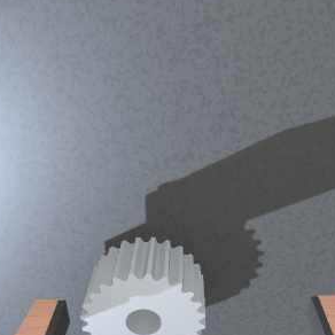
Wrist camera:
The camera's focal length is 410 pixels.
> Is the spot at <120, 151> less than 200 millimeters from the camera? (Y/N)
Y
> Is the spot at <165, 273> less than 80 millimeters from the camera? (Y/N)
N
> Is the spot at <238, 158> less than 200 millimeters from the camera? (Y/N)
Y
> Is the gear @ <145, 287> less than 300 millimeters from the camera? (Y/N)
Y
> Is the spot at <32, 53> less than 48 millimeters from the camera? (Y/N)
N
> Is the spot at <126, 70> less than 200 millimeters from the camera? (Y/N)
Y
